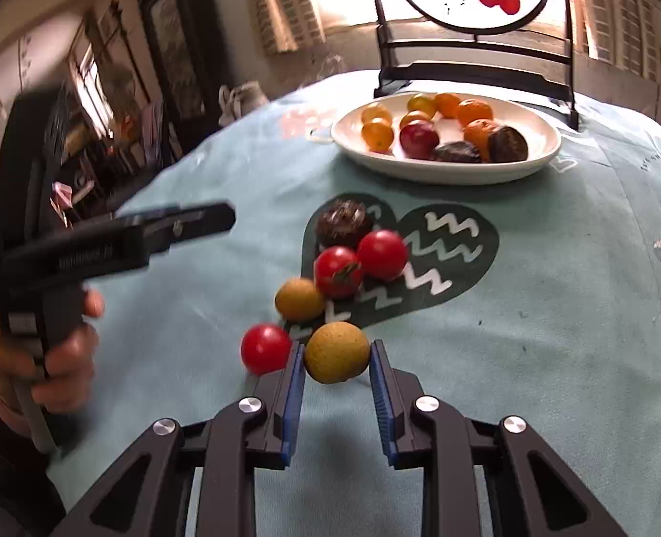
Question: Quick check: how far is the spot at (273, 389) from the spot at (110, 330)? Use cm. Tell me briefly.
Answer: About 22.0 centimetres.

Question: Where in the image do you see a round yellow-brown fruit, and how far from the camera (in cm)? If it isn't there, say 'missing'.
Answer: (336, 352), 10.9 centimetres

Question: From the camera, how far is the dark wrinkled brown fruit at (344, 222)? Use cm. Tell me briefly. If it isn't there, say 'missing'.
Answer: Roughly 19.9 centimetres.

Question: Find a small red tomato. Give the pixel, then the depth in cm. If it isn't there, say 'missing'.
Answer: (265, 348), 14.0 centimetres

